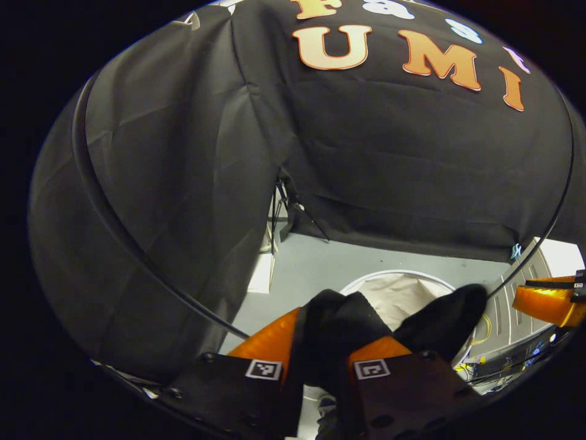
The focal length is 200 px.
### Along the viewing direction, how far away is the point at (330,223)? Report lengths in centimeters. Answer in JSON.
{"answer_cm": 106.6}

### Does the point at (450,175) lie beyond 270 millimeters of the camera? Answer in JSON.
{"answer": true}

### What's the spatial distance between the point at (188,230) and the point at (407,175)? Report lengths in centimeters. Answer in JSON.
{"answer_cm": 87.8}

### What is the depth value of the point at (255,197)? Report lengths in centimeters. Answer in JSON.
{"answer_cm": 86.3}

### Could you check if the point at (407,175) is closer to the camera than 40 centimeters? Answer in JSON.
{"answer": false}

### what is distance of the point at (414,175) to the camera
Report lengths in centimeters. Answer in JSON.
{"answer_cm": 68.8}

